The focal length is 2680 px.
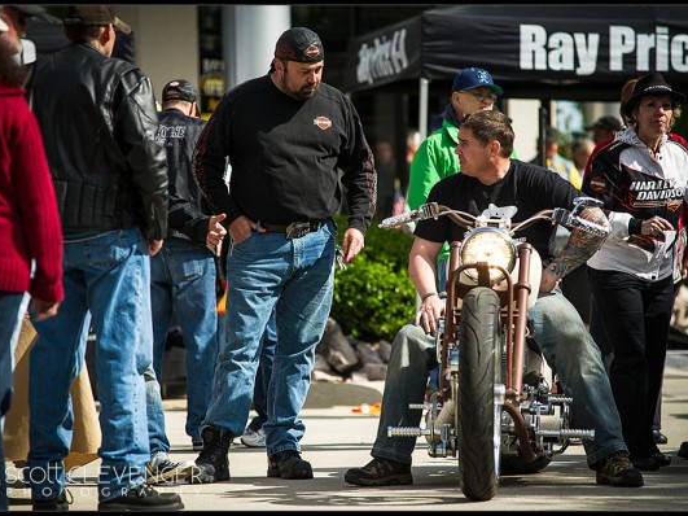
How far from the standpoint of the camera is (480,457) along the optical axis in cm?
1041

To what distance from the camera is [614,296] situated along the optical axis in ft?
44.0

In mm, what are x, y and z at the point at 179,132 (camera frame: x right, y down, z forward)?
(-910, -691, 14792)

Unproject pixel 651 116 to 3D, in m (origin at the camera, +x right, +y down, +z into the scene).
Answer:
(1.55, -0.71, 13.48)

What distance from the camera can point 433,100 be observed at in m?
36.3

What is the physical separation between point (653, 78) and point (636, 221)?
0.99 metres

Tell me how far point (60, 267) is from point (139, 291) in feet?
4.25

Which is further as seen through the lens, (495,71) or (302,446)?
(495,71)

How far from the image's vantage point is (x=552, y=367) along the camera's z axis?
1206 cm

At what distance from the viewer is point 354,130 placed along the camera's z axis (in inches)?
516

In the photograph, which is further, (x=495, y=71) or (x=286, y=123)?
(x=495, y=71)

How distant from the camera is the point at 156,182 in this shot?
10.3m

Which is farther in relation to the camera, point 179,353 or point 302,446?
point 179,353

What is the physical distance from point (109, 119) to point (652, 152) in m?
4.06

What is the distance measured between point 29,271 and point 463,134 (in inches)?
143

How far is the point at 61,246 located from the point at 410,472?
335 cm

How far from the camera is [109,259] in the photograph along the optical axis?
1027cm

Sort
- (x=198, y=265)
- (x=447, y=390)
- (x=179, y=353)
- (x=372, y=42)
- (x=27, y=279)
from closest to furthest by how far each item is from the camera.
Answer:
(x=27, y=279) → (x=447, y=390) → (x=198, y=265) → (x=179, y=353) → (x=372, y=42)

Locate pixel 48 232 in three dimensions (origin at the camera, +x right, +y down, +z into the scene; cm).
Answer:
(-98, -8, 890)

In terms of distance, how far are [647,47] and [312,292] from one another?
921 cm

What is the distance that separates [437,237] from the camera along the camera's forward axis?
12291 millimetres

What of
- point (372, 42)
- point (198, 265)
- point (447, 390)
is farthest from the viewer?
point (372, 42)

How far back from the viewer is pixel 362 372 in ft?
68.7
